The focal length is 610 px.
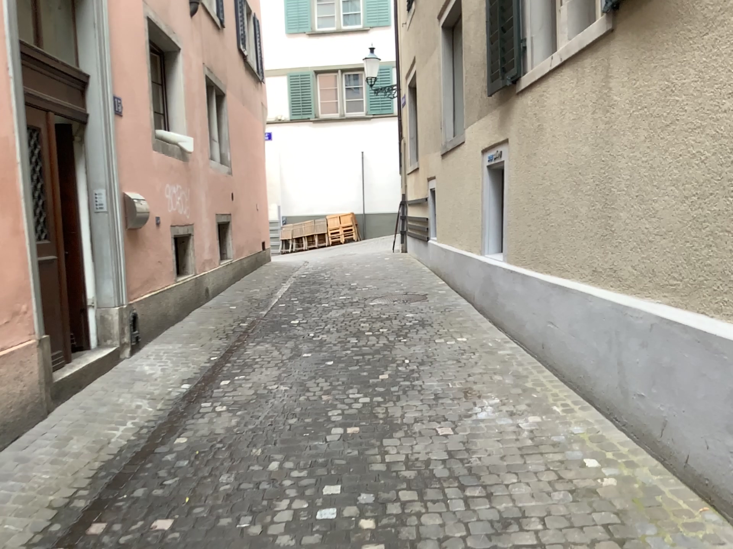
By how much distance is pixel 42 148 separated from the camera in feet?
14.0

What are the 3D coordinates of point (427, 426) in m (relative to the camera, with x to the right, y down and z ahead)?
(0.40, 0.92, 3.69)

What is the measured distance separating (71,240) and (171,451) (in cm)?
215

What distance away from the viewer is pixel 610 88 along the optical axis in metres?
3.56

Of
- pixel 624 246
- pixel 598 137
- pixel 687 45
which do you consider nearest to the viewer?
pixel 687 45

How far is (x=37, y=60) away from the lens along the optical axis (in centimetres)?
422

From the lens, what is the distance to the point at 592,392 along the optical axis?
3809mm

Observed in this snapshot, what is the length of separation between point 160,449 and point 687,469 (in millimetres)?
2810

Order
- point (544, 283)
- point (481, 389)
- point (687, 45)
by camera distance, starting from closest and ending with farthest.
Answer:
point (687, 45) < point (481, 389) < point (544, 283)

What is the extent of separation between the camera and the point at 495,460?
3.19 m

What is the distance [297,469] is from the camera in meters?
3.23

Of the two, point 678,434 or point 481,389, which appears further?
point 481,389

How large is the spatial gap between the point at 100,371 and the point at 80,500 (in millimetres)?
2007

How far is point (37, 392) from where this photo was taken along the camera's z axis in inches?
151

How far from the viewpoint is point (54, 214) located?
176 inches

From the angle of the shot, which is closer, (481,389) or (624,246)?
(624,246)

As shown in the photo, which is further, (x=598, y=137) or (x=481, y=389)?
(x=481, y=389)

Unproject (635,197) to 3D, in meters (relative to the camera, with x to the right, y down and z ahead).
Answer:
(1.49, -0.42, 3.28)

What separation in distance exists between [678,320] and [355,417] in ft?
6.50

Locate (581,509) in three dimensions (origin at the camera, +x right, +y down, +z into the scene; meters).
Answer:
(0.97, 1.03, 2.67)

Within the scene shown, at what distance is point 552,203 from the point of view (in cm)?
456

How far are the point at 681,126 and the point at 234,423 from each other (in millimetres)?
3057

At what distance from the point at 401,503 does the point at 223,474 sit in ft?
3.29
